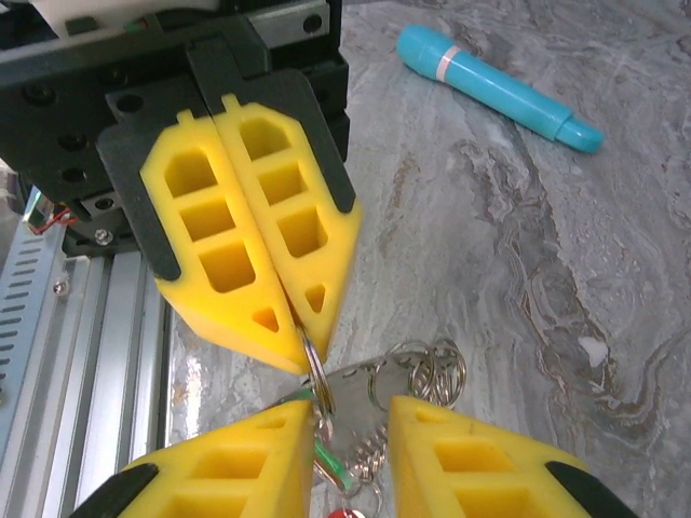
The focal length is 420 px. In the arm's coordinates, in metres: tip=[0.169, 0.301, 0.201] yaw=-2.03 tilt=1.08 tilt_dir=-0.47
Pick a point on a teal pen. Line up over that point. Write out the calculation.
Teal pen: pixel (430, 53)
Spot straight below the gripper: (350, 511)
Gap right in the image ≈ 0.091 m
Gap up in the image ≈ 0.409 m
Image right, in the arm's axes = (cos(yaw), sin(yaw)) = (cos(-2.03), sin(-2.03)) = (-0.443, -0.896)
Image up, in the arm's axes = (-sin(yaw), cos(yaw)) = (0.896, -0.443)
Move = gap right · image right + gap up · image up = 0.091 · (-0.443, -0.896) + 0.409 · (0.896, -0.443) = (0.326, -0.263) m
New position = tip + move = (0.169, 0.301) + (0.326, -0.263) = (0.495, 0.038) m
Distance to move = √(0.326² + (-0.263)²) = 0.419 m
Lined up before moving (within 0.02 m)? 0.419 ≥ 0.02, so no
